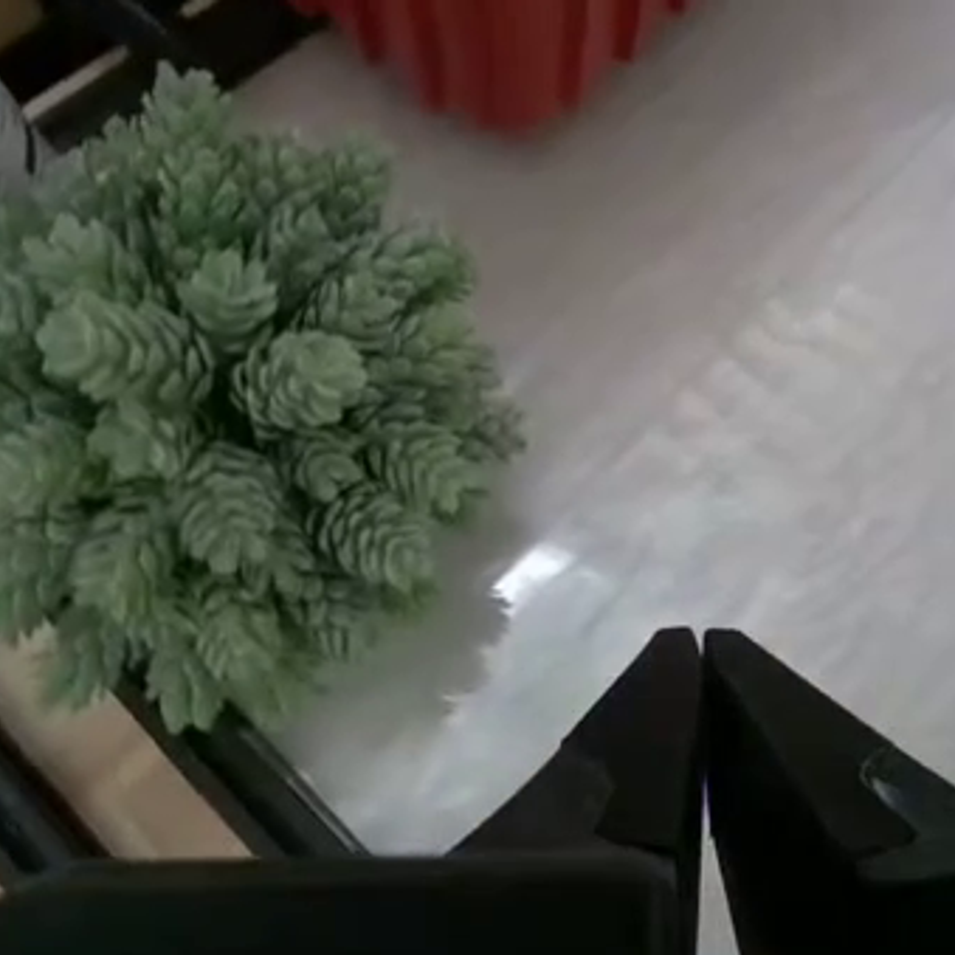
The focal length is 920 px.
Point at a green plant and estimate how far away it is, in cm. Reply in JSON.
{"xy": [195, 381], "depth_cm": 19.6}
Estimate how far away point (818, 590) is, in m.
0.320
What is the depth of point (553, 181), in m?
0.364
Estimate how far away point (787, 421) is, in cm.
33.9
